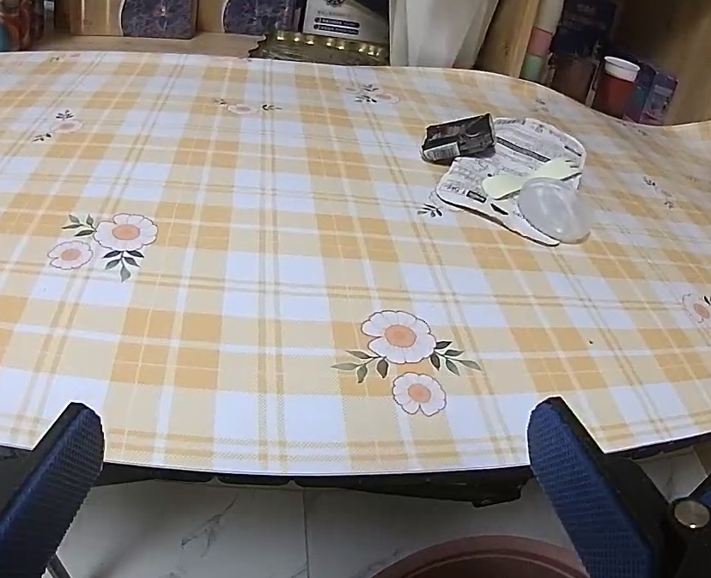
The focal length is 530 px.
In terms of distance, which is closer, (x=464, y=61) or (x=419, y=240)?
(x=419, y=240)

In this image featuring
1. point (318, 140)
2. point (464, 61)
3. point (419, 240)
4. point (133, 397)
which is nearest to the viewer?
point (133, 397)

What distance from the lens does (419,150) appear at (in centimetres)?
47.0

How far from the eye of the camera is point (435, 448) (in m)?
0.225

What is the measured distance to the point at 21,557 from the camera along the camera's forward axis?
0.065 m

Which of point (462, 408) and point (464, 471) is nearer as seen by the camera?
point (464, 471)

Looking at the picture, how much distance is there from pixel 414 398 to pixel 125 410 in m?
0.131

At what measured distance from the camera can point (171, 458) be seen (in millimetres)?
194

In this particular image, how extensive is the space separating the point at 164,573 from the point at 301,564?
0.178m

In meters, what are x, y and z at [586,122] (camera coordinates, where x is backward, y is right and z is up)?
(-0.677, 0.335, 0.231)

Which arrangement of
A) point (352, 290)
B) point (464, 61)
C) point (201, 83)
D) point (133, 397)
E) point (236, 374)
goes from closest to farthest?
point (133, 397)
point (236, 374)
point (352, 290)
point (201, 83)
point (464, 61)

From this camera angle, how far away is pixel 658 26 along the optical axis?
0.851m

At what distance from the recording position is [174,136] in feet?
1.328

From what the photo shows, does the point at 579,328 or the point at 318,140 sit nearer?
the point at 579,328

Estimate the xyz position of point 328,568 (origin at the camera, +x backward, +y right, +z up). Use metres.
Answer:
(-0.628, -0.029, -0.370)

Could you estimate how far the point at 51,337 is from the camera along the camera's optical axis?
0.732 feet

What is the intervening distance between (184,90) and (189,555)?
56.2 cm

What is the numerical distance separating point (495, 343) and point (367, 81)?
436 mm

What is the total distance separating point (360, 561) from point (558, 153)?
55.5cm

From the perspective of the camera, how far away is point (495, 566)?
358mm

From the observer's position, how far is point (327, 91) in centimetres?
55.1

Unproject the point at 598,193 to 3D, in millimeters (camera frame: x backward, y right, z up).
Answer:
(-488, 247, 92)

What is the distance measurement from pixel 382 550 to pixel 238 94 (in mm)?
601
